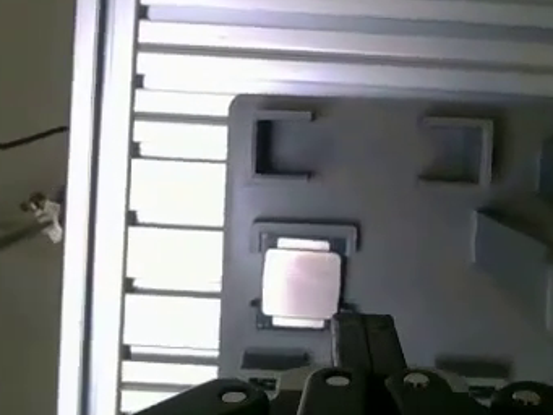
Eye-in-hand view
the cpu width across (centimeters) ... 4
